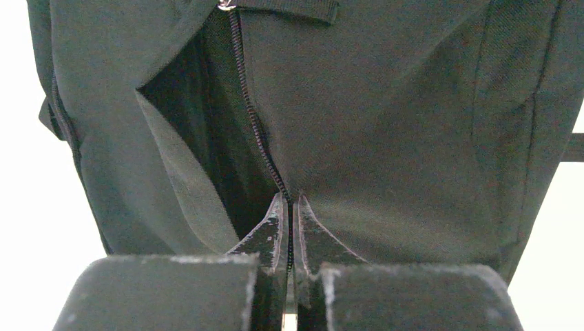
Please estimate how far the spot at pixel 332,81 lies from the spot at pixel 5,226. I need it in mm.

436 millimeters

Please estimate how far the spot at pixel 401,71 lies from the spot at pixel 398,205. I need it in mm.

94 millimeters

Please estimate how far the spot at pixel 369,247 lies from the spot at pixel 315,107. I need it in mm.

115 millimeters

Range to the spot at pixel 398,205, in mm?

216 millimeters

Can you tell how far the spot at pixel 308,157 is from the camera, in mm?

197 millimeters

